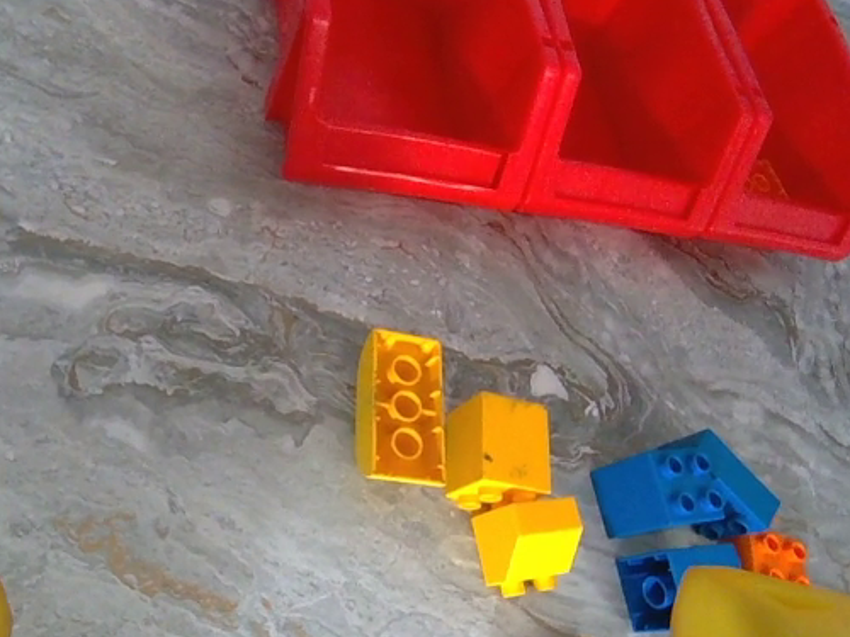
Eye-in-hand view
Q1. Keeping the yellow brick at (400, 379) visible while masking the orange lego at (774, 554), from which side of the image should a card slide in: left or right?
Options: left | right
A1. right

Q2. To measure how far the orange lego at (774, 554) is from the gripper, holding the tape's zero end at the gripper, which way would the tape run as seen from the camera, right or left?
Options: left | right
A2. right

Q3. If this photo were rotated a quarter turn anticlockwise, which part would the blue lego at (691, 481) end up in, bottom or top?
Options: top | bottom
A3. top

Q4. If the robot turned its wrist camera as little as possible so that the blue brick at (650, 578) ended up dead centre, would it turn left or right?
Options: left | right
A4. right

